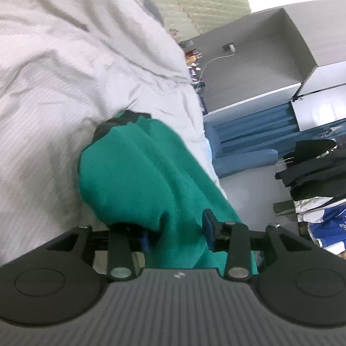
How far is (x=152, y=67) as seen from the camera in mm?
588

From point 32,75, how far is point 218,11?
1074 millimetres

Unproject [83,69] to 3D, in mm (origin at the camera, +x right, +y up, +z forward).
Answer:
(-157, 176, 287)

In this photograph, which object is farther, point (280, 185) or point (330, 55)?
point (280, 185)

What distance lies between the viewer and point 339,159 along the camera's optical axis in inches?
45.43

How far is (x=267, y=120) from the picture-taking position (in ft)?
6.89

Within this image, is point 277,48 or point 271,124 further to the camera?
point 271,124

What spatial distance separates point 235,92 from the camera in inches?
56.21

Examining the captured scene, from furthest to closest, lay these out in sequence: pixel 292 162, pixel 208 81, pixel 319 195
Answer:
pixel 292 162 > pixel 208 81 > pixel 319 195

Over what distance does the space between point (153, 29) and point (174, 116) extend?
1.033ft

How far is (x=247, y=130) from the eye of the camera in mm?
2227

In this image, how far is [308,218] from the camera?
1506 millimetres

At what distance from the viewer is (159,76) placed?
0.65 meters

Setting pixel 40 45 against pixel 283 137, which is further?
pixel 283 137

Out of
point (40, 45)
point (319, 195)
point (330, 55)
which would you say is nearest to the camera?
point (40, 45)

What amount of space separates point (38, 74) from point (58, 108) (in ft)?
0.21

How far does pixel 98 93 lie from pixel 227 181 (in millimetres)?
2334

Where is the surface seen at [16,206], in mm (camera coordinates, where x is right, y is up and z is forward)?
(-175, -39, 170)

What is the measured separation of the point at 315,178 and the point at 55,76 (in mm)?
1608

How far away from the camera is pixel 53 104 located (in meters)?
0.24

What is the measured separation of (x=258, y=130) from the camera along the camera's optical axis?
2178 millimetres

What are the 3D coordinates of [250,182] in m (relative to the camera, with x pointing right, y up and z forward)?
(0.964, -0.125, 2.387)

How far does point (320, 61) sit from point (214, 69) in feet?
2.84
